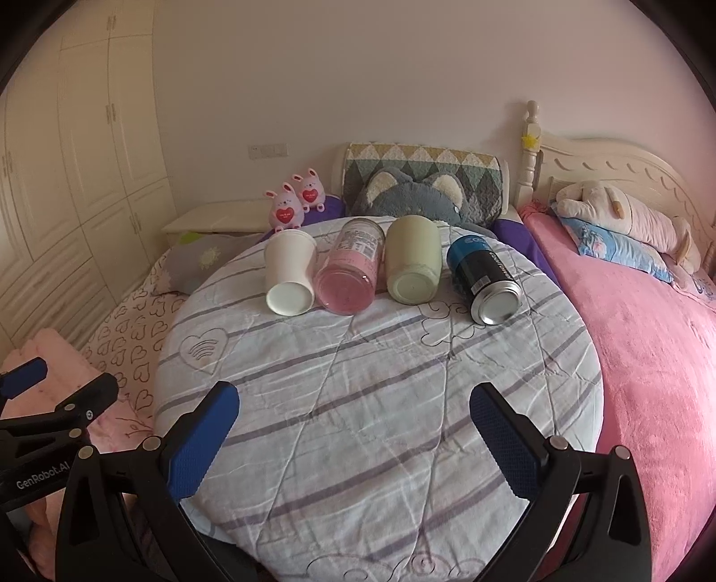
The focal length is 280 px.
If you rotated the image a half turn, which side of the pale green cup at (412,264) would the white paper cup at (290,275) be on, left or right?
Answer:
Right.
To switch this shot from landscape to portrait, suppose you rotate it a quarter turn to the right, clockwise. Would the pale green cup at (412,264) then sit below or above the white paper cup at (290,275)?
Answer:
Below.
